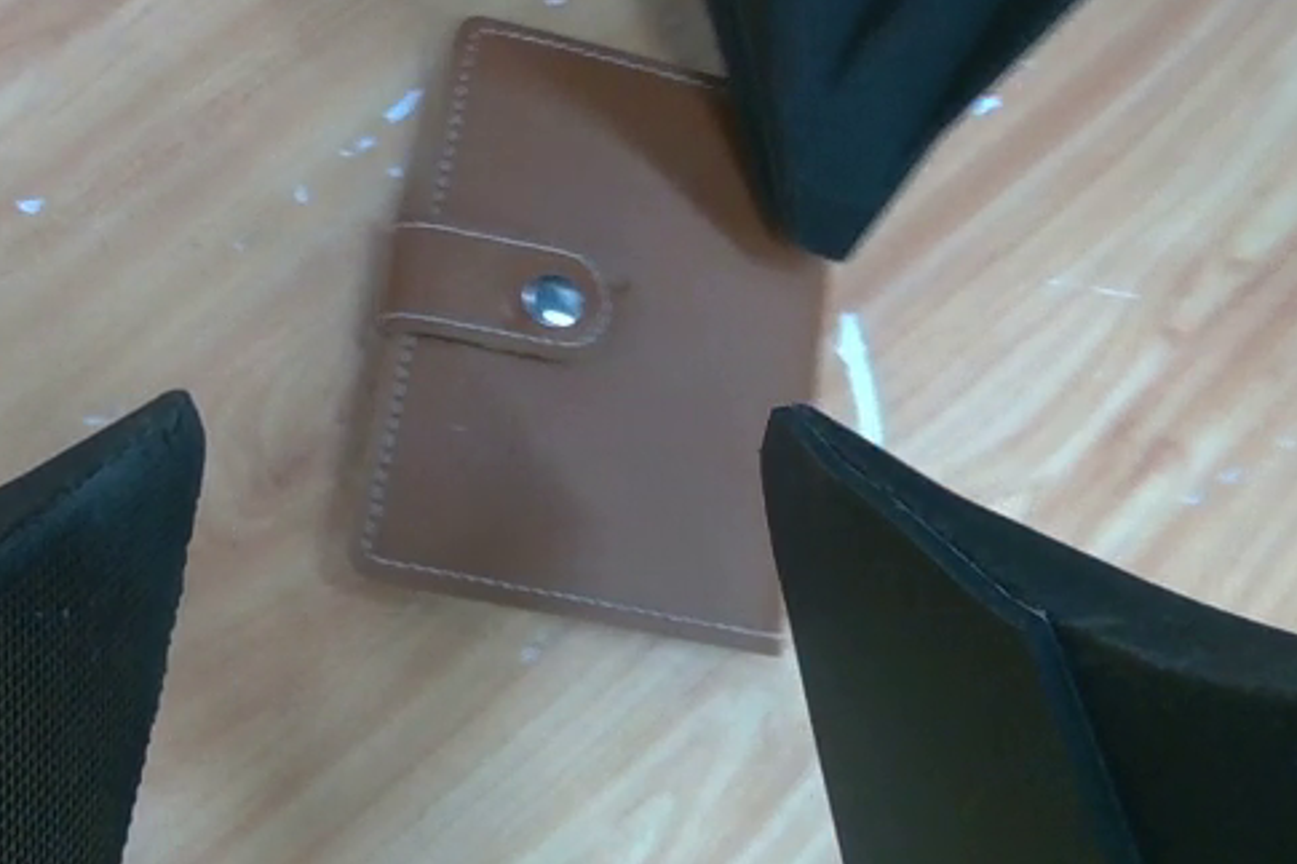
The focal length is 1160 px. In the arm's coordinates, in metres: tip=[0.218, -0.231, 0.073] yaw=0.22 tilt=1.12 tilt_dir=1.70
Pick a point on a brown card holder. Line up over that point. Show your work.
Brown card holder: at (565, 423)
Where the gripper would land: (426, 462)
Offset right in the picture ≈ 0.024 m
Offset up in the picture ≈ 0.008 m
Picture right, in the arm's axes = (cos(yaw), sin(yaw)) = (cos(0.22), sin(0.22)) = (0.976, 0.218)
Picture up, in the arm's axes = (-sin(yaw), cos(yaw)) = (-0.218, 0.976)
Move = offset right × picture right + offset up × picture up = 0.024 × (0.976, 0.218) + 0.008 × (-0.218, 0.976) = (0.022, 0.013) m
Goal = tip + move = (0.218, -0.231) + (0.022, 0.013) = (0.240, -0.218) m
Length of the move = √(0.022² + 0.013²) = 0.026 m
Already lined up (within 0.02 m)? 0.026 ≥ 0.02, so no
